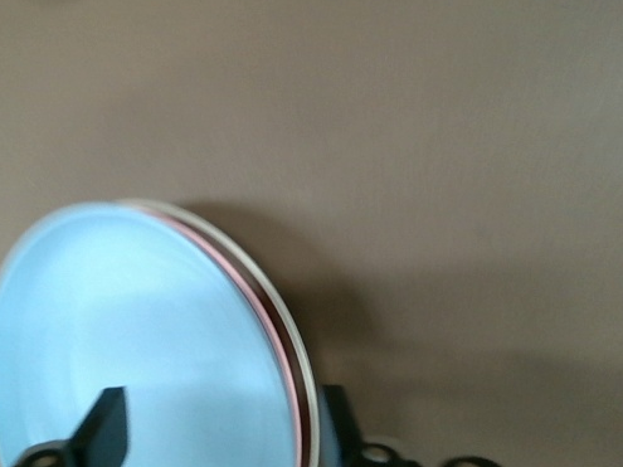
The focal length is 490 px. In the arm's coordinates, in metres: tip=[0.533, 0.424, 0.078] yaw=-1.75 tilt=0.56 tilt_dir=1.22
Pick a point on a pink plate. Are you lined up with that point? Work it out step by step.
Pink plate: pixel (259, 303)
Going straight down, the gripper lands at: (291, 366)
Offset right in the picture ≈ -0.011 m
Offset up in the picture ≈ 0.027 m
Picture right, in the arm's axes = (cos(yaw), sin(yaw)) = (cos(-1.75), sin(-1.75)) = (-0.178, -0.984)
Picture up, in the arm's axes = (-sin(yaw), cos(yaw)) = (0.984, -0.178)
Move = offset right · picture right + offset up · picture up = -0.011 · (-0.178, -0.984) + 0.027 · (0.984, -0.178) = (0.029, 0.006) m
New position = tip + move = (0.533, 0.424) + (0.029, 0.006) = (0.562, 0.430) m
Length of the move = √(0.029² + 0.006²) = 0.030 m
Lined up (within 0.02 m)? 0.030 ≥ 0.02, so no
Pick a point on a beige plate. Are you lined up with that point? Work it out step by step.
Beige plate: pixel (292, 329)
Going straight down, the gripper lands at: (291, 366)
Offset right in the picture ≈ -0.003 m
Offset up in the picture ≈ 0.015 m
Picture right, in the arm's axes = (cos(yaw), sin(yaw)) = (cos(-1.75), sin(-1.75)) = (-0.178, -0.984)
Picture up, in the arm's axes = (-sin(yaw), cos(yaw)) = (0.984, -0.178)
Move = offset right · picture right + offset up · picture up = -0.003 · (-0.178, -0.984) + 0.015 · (0.984, -0.178) = (0.015, 0.000) m
New position = tip + move = (0.533, 0.424) + (0.015, 0.000) = (0.548, 0.424) m
Length of the move = √(0.015² + 0.000²) = 0.015 m
Lined up (within 0.02 m)? 0.015 < 0.02, so yes
